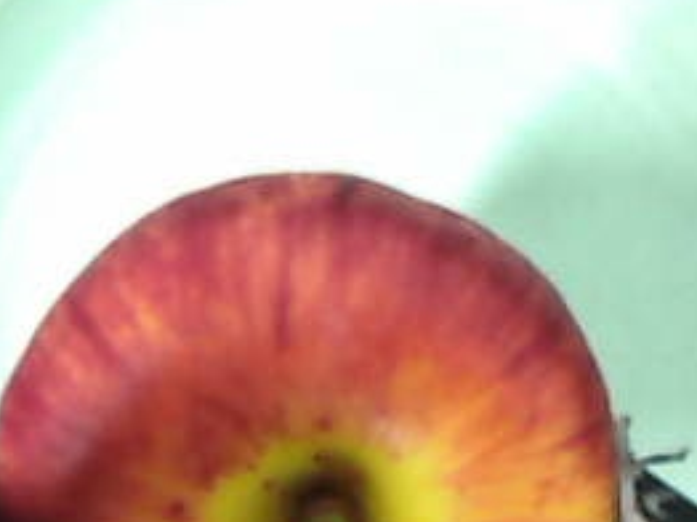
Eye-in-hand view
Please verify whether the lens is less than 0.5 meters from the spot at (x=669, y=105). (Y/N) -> Y
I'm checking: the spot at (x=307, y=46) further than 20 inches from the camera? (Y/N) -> N
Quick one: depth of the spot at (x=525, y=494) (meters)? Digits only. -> 0.115
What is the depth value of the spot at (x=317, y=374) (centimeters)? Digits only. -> 11.4
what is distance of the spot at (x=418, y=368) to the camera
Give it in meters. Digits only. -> 0.114
